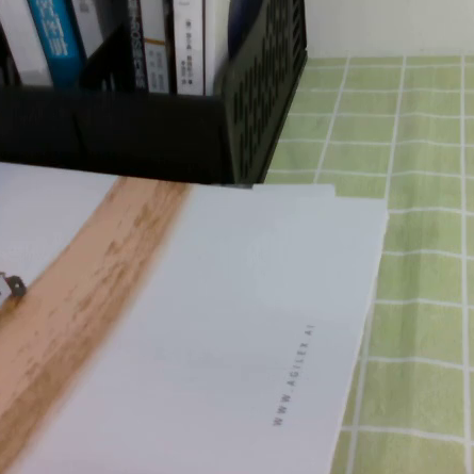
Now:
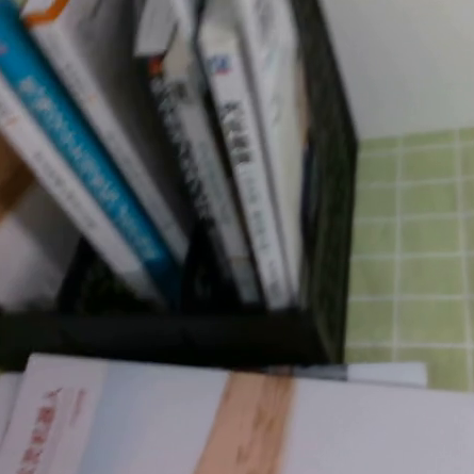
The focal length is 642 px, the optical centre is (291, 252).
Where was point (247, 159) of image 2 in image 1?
out of view
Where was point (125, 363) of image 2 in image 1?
[8, 168]
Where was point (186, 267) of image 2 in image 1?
[95, 63]
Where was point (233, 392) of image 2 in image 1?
[120, 193]
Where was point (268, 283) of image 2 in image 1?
[182, 60]
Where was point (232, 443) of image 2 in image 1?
[108, 232]
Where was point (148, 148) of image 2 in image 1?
out of view
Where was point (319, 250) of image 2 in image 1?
[239, 60]
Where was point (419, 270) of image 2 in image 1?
[346, 152]
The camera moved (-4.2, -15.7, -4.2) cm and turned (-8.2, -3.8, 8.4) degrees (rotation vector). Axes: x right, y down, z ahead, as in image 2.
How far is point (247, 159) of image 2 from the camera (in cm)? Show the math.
In image 1: out of view, so can't triangulate
Depth: about 29.7 cm
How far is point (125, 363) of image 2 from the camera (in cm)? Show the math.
In image 1: (8, 168)
Lens distortion: small
With the camera's turn undone = (8, 168) rotated by (8.2, 3.8, -8.4) degrees = (35, 116)
Shift in y = 116 - 363 = -247 px
Pixels from centre = 116 - 252 = -136 px
Depth = (focal length * move down - pixels from centre * move ahead) / shift = (642 * (-15.7) - (-136) * (-4.2)) / (-247) = (-10079.4 - 571.2) / (-247) = -10650.6 / (-247) = 43.1 cm
